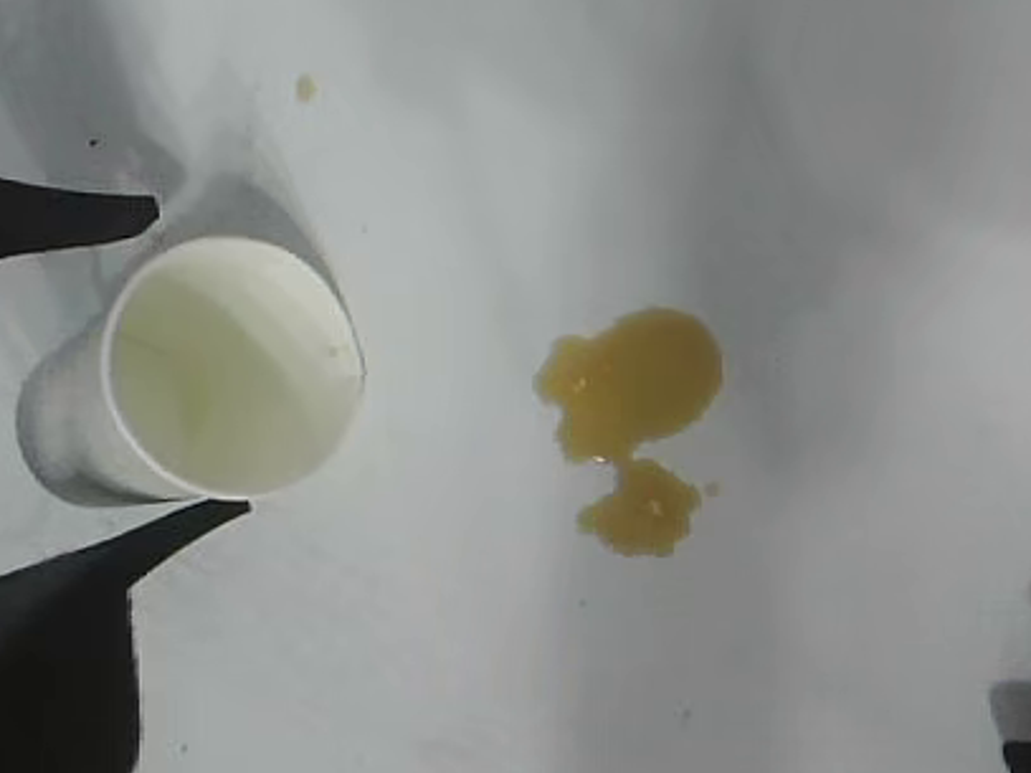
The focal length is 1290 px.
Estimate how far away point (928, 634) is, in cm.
28.1
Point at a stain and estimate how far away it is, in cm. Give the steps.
Position in the image: (637, 383)
Edge pixels: (614, 325), (681, 538)
Size in the image = √((681 - 614)² + (538 - 325)²) = 223 px
Actual size ≈ 5.3 cm
Distance from the camera = focal length × actual size / size in the image = 1290 × 5.3 / 223 = 30.7 cm
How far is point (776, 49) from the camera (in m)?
0.281
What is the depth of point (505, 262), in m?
0.327
